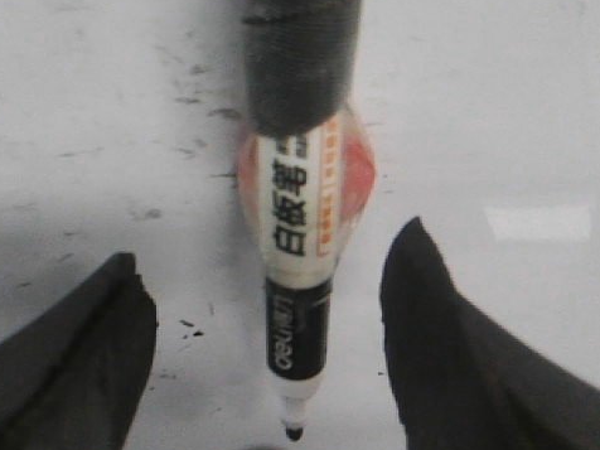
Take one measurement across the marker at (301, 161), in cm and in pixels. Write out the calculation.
Physical span: about 2.7 cm
Endpoints: (238, 161), (373, 161)
Span in the image = 373 - 238 = 135 px
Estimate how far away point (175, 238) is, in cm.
15.5
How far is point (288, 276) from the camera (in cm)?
12.2
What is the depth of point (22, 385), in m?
0.074
